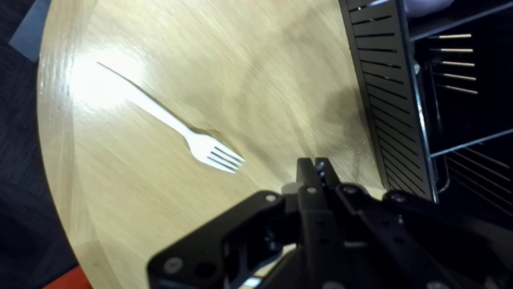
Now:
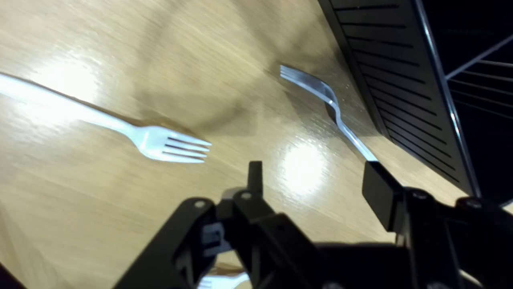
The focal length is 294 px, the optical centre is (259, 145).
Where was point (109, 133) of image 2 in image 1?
[172, 132]
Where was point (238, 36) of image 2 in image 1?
[288, 85]
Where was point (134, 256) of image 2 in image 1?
[157, 235]
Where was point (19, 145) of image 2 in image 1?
[106, 125]
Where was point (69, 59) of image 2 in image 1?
[163, 73]
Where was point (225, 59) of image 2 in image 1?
[273, 99]
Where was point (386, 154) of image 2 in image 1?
hidden
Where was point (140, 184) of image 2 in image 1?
[181, 177]
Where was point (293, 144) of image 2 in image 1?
hidden
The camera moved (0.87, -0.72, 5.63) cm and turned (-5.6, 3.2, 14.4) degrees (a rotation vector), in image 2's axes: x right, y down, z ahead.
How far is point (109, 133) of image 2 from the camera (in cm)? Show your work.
In image 1: (172, 132)
Lens distortion: small
Without the rotation = (172, 132) rotated by (5.6, -3.2, -14.4) degrees = (149, 128)
Parallax in x = 149 − 109 = 40 px
Pixels from centre = 149 − 259 = -110 px
Depth = (focal length × move right − pixels from centre × move ahead) / parallax = (294 × 0.87 − (-110) × 5.63) / 40 = (255.78 − (-619.3)) / 40 = 875.08 / 40 = 21.9 cm
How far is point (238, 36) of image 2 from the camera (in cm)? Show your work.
In image 1: (288, 85)
Lens distortion: small
Without the rotation = (288, 85) rotated by (5.6, -3.2, -14.4) degrees = (252, 51)
Parallax in y = 51 − 36 = 15 px
Pixels from centre = 51 − 145 = -94 px
Depth = (focal length × move down − pixels from centre × move ahead) / parallax = (294 × (-0.72) − (-94) × 5.63) / 15 = (-211.68 − (-529.22)) / 15 = 317.54 / 15 = 21.2 cm
